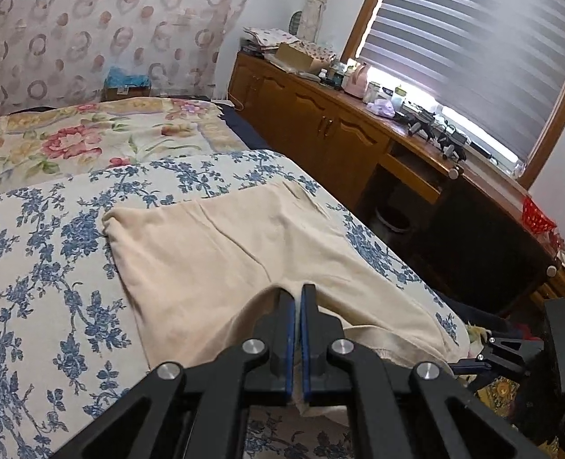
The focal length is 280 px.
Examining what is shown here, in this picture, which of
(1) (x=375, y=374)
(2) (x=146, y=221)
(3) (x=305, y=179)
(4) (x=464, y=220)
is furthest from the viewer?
(4) (x=464, y=220)

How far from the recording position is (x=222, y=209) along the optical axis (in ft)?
1.089

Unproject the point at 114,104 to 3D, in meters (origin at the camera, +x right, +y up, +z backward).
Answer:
(-0.837, 0.601, -1.060)

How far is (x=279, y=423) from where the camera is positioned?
6.96 inches

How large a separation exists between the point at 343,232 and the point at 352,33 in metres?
1.905

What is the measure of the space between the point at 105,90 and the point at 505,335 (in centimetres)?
243.4

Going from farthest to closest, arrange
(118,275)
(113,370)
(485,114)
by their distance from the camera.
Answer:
(485,114) → (118,275) → (113,370)

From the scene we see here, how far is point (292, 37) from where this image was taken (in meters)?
1.771

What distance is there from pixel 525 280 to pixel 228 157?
0.856m

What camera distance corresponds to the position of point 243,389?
66 mm

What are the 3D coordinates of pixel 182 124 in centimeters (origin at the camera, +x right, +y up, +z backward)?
(-45.5, 46.6, -111.5)

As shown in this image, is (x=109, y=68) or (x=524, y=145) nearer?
(x=524, y=145)

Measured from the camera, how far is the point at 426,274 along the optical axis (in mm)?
854

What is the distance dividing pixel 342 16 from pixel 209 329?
2227mm

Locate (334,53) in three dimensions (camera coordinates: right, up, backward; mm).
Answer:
(363, 1268, -1662)

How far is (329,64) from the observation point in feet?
5.413

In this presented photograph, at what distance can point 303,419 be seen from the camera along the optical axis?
0.605ft

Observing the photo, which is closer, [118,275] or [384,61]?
[118,275]

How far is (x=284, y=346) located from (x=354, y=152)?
4.678 feet

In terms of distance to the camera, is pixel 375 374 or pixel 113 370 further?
pixel 113 370

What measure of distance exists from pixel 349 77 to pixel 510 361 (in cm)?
178.0

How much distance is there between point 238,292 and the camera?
24.9 centimetres

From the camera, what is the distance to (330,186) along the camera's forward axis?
1.572m
